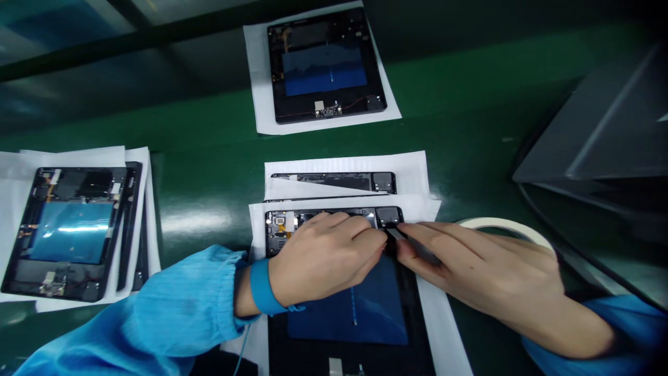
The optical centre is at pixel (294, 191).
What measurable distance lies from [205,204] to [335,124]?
240 millimetres

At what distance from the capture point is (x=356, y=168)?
0.717 feet

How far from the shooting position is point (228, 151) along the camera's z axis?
0.259 meters

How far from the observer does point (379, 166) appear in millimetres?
212

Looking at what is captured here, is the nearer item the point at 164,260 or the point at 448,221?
the point at 448,221

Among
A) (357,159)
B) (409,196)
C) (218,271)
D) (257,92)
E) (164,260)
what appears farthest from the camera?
(257,92)

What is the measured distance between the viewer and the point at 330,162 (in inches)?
8.81

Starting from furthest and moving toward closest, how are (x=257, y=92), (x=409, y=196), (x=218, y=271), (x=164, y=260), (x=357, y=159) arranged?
(x=257, y=92) → (x=164, y=260) → (x=357, y=159) → (x=409, y=196) → (x=218, y=271)

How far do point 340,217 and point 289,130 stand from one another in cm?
17.8

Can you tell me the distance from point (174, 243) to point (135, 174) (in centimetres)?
15.0

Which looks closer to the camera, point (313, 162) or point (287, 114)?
point (313, 162)

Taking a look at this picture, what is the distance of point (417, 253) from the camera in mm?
156

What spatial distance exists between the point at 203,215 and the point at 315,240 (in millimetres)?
174

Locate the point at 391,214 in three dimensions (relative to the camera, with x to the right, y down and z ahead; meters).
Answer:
(0.110, 0.035, 0.190)

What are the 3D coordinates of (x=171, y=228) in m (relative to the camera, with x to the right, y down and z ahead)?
(-0.178, 0.072, 0.246)

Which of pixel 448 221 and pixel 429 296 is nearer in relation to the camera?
pixel 429 296

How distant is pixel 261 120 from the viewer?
25.7cm

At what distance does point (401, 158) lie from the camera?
0.672 feet

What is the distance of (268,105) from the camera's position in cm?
25.9

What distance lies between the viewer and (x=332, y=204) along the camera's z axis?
204mm

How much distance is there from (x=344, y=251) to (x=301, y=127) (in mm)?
217

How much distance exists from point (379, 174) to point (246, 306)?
0.754 feet

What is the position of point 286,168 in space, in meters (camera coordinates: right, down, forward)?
(-0.009, -0.040, 0.232)
